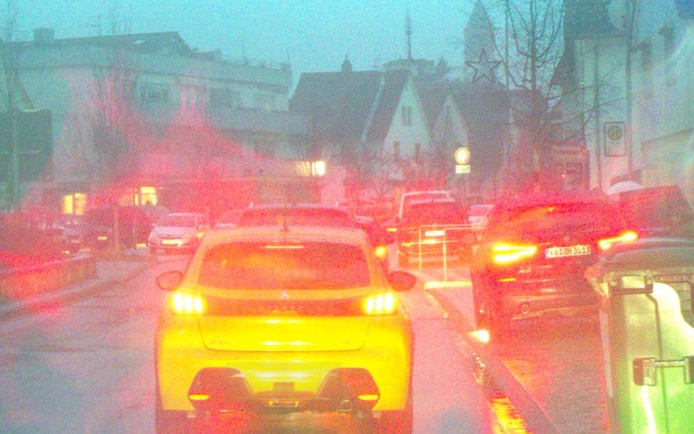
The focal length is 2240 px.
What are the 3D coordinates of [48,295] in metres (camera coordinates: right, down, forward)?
(-5.08, 1.33, 38.21)

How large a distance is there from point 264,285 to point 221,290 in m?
0.34

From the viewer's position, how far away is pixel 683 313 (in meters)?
10.6

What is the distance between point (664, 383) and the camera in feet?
34.8

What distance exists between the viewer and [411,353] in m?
14.3

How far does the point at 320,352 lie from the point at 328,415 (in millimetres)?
399

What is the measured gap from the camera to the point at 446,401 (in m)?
14.1

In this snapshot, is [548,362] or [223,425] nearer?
[223,425]

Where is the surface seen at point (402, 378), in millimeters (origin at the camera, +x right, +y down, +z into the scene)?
(351, 1011, 14159)

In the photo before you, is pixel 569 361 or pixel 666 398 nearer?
pixel 666 398

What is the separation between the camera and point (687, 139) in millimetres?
46710

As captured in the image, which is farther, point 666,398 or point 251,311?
point 251,311

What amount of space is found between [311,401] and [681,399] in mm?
3868

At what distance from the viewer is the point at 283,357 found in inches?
555

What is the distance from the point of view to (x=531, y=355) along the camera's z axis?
23.2 metres

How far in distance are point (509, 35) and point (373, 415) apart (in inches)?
677

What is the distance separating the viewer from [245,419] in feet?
46.2

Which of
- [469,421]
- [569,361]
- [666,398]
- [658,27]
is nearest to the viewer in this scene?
[666,398]

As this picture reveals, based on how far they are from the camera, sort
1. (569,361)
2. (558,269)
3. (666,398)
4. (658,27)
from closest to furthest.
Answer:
(666,398)
(569,361)
(558,269)
(658,27)

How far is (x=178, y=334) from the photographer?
14.3m

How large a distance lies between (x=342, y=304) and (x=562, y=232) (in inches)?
453

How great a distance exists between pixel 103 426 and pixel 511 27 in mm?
17533

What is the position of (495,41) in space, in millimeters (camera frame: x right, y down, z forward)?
(2023, -2370, 30499)
